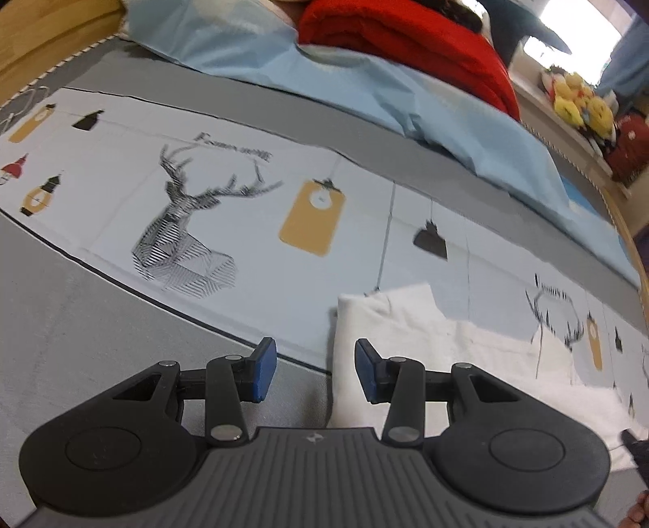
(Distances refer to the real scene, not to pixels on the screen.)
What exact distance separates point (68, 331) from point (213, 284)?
0.172 metres

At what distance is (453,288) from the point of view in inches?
14.97

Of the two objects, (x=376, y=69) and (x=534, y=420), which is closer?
(x=534, y=420)

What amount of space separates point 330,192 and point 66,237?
36.0cm

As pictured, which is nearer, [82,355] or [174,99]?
[82,355]

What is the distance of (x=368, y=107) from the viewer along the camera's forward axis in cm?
54.9

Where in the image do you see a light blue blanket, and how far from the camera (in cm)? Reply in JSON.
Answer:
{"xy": [405, 94], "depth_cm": 52.6}

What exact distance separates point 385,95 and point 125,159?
505mm

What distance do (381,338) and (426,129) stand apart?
0.448 meters

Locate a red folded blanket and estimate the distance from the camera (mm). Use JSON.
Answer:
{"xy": [405, 36], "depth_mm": 466}

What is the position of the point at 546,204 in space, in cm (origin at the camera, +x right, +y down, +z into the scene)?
(52.8, -15.3, 54.0)

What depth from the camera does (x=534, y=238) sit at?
0.507 meters

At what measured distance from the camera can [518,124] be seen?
1.679 ft

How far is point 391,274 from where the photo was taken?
36.5 cm

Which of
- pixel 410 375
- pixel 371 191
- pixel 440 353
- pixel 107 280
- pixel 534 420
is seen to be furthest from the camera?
pixel 371 191

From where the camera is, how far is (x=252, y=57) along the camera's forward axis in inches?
20.64

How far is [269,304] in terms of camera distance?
1.004 feet

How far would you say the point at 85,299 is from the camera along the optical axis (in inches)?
9.86

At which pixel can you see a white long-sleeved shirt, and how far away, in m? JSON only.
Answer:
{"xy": [410, 325], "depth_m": 0.334}

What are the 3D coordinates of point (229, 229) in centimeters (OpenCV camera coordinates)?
(-10.3, -4.9, 33.9)
